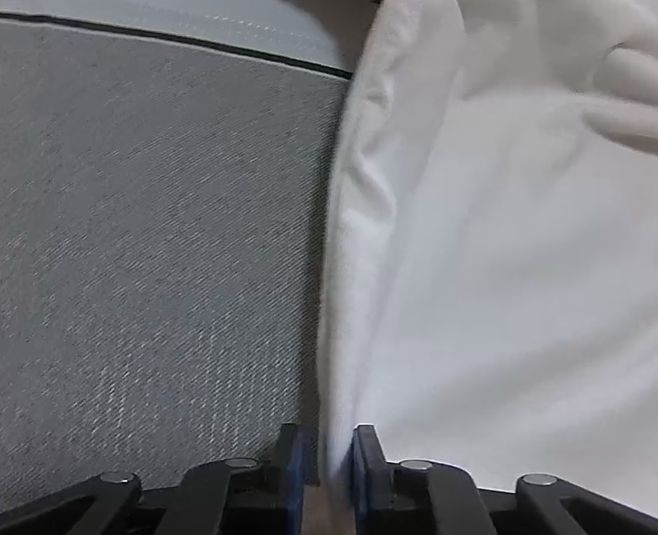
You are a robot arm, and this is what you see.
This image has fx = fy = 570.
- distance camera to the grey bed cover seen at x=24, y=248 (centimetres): 21
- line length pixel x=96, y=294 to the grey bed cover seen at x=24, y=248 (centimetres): 4
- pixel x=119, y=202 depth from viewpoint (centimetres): 23
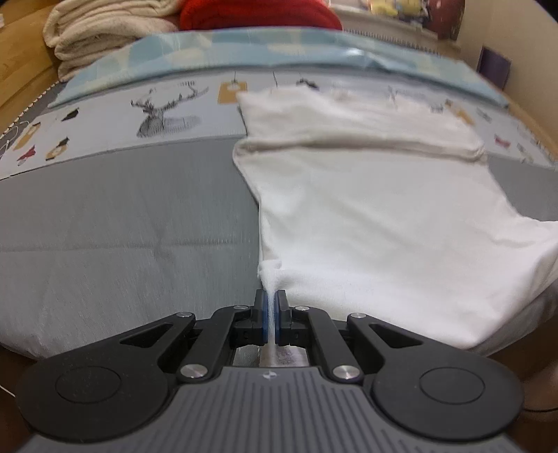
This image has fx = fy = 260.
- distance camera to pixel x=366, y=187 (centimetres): 33
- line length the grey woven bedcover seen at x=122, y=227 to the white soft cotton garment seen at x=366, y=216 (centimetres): 30
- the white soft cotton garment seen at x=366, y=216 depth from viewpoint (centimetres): 30
